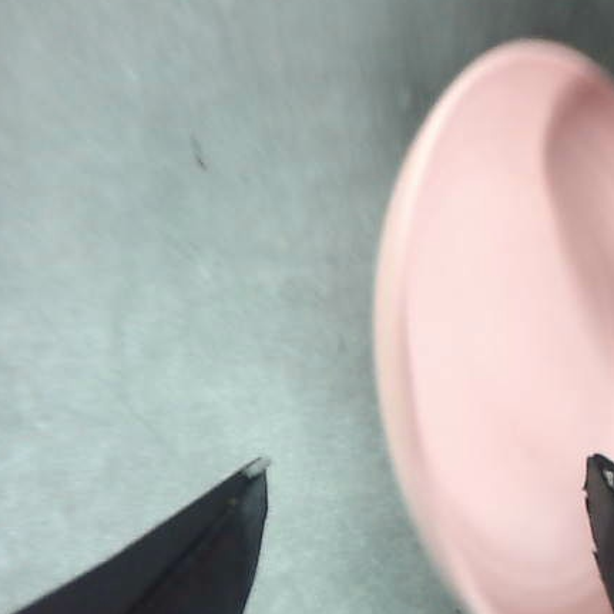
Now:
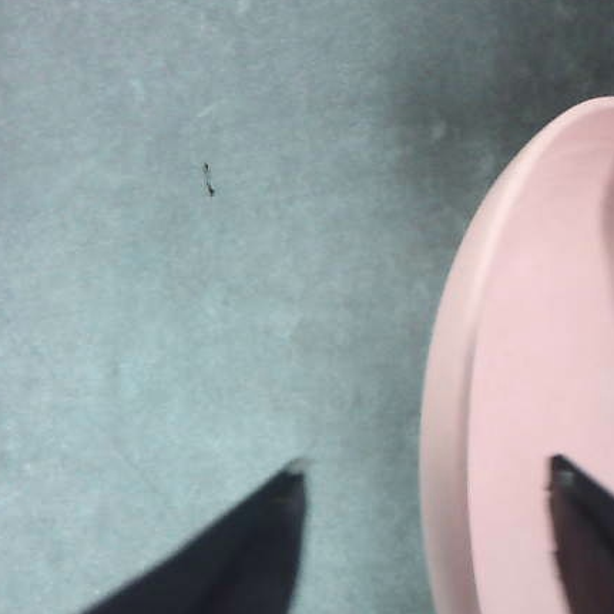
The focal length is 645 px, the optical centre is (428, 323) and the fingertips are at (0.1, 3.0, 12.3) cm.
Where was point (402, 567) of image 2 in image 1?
[389, 496]
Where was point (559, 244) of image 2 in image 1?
[504, 178]
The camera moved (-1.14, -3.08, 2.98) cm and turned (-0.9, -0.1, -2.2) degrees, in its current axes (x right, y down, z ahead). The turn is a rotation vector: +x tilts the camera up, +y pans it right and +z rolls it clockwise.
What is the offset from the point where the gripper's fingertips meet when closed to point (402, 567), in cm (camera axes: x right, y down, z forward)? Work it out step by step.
In image 1: (389, 496)
Lens distortion: small
With the camera's turn undone = (389, 496) rotated by (0.9, 0.1, 2.2) degrees = (384, 484)
Shift in y = 484 - 567 = -83 px
Pixels from centre = 484 - 323 = 161 px
Depth = (focal length * move down - pixels from centre * move ahead) / shift = (645 * (-3.08) - 161 * 2.98) / (-83) = (-1986.6 - 479.78) / (-83) = -2466.38 / (-83) = 29.7 cm
Right of the camera = (x - centre x) * depth / focal length = (402 - 428) * 29.7 / 645 = -1.2 cm
Down from the camera = (y - centre y) * depth / focal length = (567 - 323) * 29.7 / 645 = 11.2 cm
From the fingertips = (right, down, depth) - fingertips = (-1.2, 11.2, 29.7) - (0.1, 3.0, 12.3) = (-1.3, 8.2, 17.4) cm
Between the fingers? no
